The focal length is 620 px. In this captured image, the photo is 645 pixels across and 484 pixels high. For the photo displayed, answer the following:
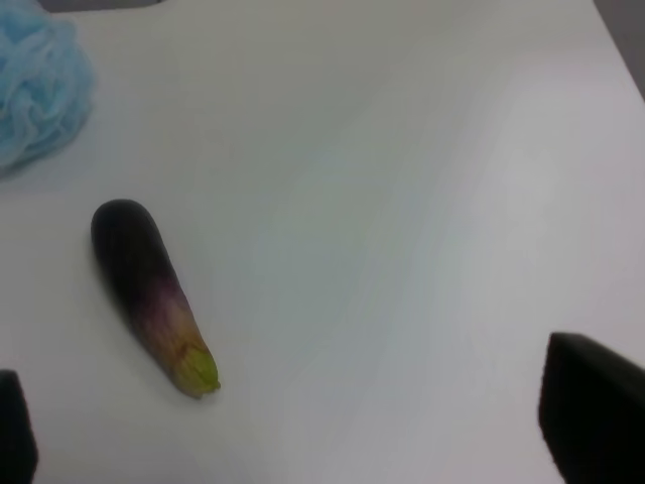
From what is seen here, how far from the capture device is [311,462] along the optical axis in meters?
0.362

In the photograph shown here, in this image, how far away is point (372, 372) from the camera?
39.1cm

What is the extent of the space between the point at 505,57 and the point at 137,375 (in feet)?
1.334

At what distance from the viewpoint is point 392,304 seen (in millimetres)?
418

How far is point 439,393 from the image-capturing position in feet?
1.256

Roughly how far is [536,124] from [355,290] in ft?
0.711

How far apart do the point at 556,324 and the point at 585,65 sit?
263mm

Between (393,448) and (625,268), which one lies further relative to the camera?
(625,268)

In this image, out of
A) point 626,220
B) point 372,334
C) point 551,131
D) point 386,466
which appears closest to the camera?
point 386,466

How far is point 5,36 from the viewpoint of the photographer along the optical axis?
0.419m

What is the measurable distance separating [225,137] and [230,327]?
17.3cm

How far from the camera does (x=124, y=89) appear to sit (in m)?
0.538

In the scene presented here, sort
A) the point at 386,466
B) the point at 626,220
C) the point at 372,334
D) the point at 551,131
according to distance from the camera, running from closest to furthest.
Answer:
the point at 386,466 < the point at 372,334 < the point at 626,220 < the point at 551,131

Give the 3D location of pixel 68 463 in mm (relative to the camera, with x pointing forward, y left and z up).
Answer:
(364, 152, -122)

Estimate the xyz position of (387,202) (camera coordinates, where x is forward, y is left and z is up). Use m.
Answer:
(0.466, -0.045, 0.040)

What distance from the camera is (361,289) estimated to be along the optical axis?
0.424 metres

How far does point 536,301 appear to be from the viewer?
41.7 centimetres

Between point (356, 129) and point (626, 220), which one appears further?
point (356, 129)

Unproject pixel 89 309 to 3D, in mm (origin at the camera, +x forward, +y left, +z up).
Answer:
(420, 161, -37)

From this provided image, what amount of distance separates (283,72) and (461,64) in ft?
0.514

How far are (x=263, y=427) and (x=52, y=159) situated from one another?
28.1 centimetres

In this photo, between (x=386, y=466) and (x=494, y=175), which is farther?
(x=494, y=175)

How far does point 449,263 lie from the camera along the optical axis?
43.5cm
